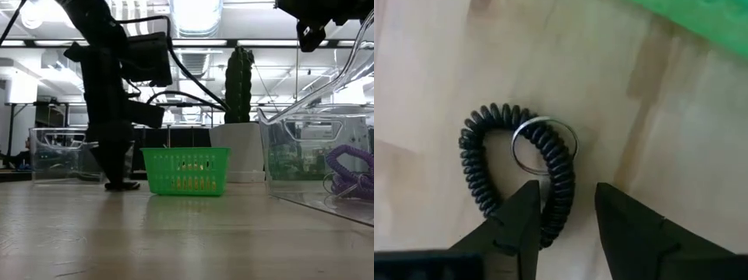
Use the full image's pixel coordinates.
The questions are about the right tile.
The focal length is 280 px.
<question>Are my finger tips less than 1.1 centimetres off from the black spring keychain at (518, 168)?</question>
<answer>no</answer>
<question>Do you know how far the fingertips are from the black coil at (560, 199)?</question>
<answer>around 0.009 metres</answer>
